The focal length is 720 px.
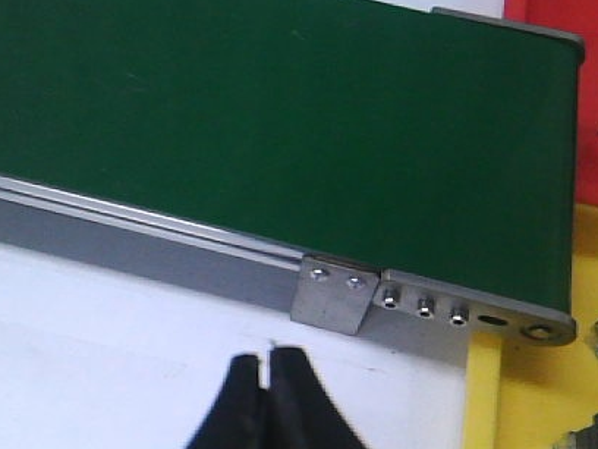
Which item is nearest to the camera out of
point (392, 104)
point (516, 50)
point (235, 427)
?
point (235, 427)

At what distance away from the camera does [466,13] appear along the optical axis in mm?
370

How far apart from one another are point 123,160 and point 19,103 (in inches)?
2.24

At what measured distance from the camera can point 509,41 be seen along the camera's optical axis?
36.3 centimetres

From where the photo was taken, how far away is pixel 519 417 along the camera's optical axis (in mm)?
344

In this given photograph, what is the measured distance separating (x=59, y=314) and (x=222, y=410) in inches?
10.91

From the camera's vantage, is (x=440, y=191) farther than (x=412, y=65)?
No

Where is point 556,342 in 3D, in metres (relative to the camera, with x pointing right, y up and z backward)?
(0.107, -0.049, -0.310)

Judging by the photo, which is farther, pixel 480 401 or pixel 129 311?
pixel 129 311

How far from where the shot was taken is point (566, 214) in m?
0.32

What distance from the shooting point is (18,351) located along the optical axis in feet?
1.11

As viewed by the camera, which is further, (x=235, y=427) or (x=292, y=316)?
(x=292, y=316)

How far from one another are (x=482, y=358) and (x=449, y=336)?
0.04m

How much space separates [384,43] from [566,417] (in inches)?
7.74

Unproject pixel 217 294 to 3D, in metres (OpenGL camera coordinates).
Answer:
(-0.041, -0.035, -0.361)

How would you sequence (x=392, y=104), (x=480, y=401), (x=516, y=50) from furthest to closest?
1. (x=516, y=50)
2. (x=392, y=104)
3. (x=480, y=401)

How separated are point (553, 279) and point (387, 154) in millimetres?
86

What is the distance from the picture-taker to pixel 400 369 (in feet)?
1.15

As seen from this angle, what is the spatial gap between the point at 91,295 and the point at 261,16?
162 mm

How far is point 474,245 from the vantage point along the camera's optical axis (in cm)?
30.7

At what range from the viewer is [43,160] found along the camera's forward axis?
0.31 m

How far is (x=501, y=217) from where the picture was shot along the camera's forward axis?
1.031ft

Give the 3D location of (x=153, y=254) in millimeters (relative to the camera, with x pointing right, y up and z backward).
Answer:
(-75, -15, -368)
